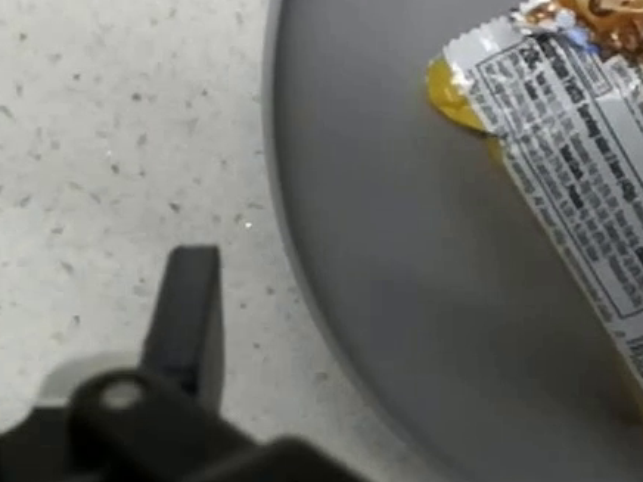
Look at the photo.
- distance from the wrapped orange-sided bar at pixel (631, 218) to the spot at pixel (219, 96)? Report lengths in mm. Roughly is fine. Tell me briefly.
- About 98mm, straight-line.
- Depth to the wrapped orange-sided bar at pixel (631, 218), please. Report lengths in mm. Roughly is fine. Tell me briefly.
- Roughly 232mm.
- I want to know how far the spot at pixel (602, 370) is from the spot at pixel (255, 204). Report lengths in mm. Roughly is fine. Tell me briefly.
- 99mm
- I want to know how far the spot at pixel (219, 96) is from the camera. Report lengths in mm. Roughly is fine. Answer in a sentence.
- I'd say 253mm.
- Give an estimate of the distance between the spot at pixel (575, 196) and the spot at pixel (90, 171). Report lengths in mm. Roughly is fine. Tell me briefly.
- 115mm or so.
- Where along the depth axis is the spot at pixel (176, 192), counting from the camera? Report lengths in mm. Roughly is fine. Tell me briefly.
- About 264mm from the camera.
